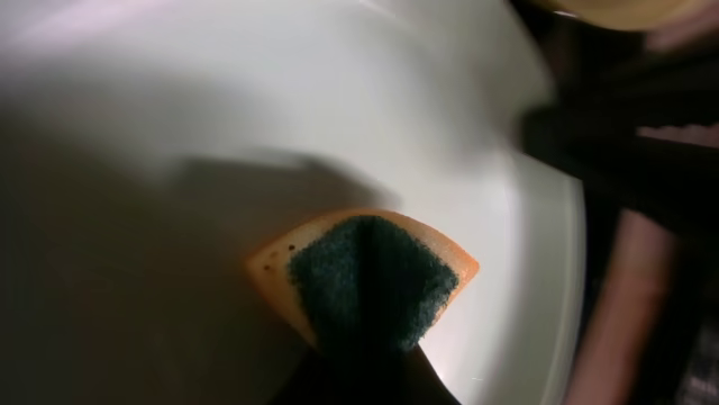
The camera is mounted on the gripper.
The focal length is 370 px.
Comparing the spot at (x=463, y=313) and the spot at (x=137, y=290), the more distant object is the spot at (x=463, y=313).
As far as I can tell, the orange-green sponge seen at (x=372, y=276) is 7 centimeters from the camera.
Looking through the camera, the spot at (x=279, y=233) is about 9 centimeters away.
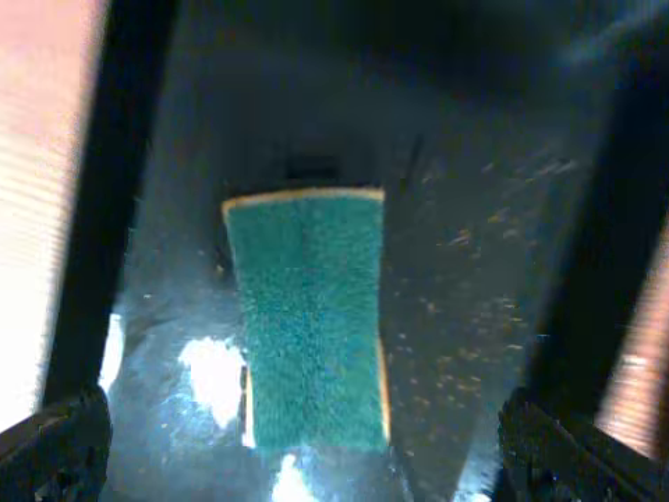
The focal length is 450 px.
Comparing the sponge seen at (x=310, y=321) and the spot at (x=209, y=335), the more distant object is the spot at (x=209, y=335).
As far as I can tell, the small rectangular tray seen at (x=485, y=279) is 19 centimeters from the camera.
Looking through the camera, the spot at (x=460, y=453) is about 20 centimeters away.
